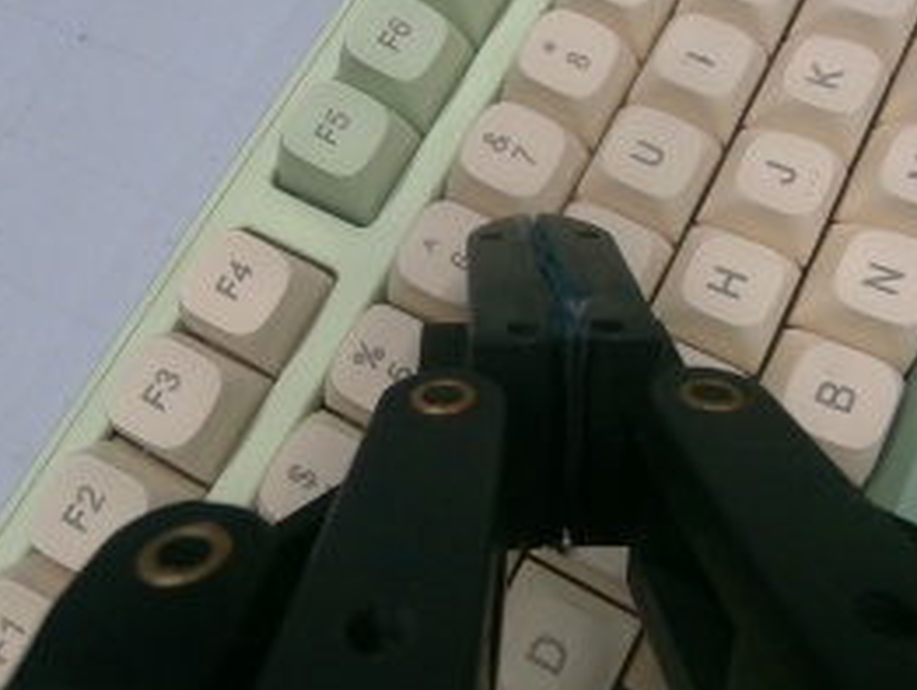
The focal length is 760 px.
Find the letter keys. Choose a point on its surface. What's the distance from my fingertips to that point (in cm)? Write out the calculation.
Where the fingertips would meet: at (527, 297), depth ≈ 10.8 cm
Letter keys: at (729, 187), depth ≈ 11.4 cm
Forward = object depth − fingertip depth = 11.4 − 10.8 = 0.6 cm
Right of the fingertips ≈ 3.1 cm
Down from the fingertips ≈ -1.7 cm
Total distance = √(forward² + right² + down²) = √(0.6² + 3.1² + (-1.7)²) = 3.6 cm
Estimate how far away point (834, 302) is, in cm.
10.6
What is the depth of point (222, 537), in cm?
6.3
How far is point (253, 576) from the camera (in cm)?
5.9
